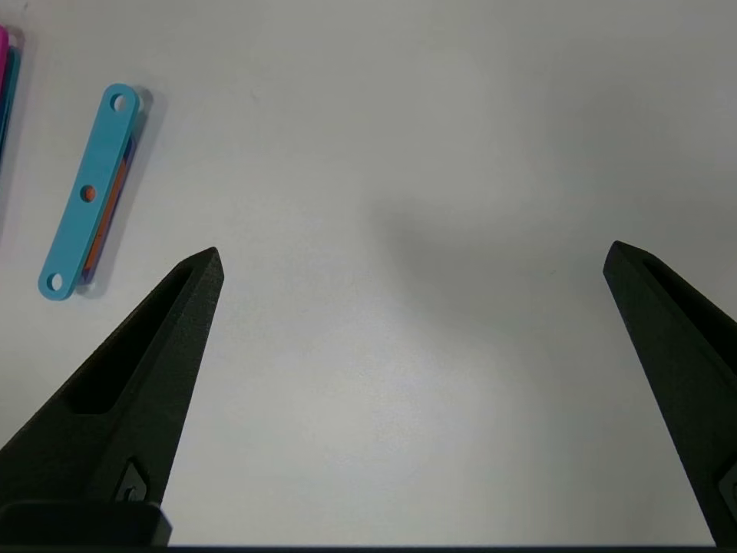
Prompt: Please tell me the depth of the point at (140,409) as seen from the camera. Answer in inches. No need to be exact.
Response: The camera is 3 in from the point at (140,409).

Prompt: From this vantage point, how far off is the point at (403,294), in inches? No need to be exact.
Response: I'd say 9 in.

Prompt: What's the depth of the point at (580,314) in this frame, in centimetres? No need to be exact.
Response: It's roughly 23 cm from the lens.

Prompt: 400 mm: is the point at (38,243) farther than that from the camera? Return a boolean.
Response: false

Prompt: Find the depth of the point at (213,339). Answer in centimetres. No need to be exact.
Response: Maybe 26 cm.

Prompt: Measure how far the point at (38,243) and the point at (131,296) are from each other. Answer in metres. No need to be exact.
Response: Estimated: 0.07 m.

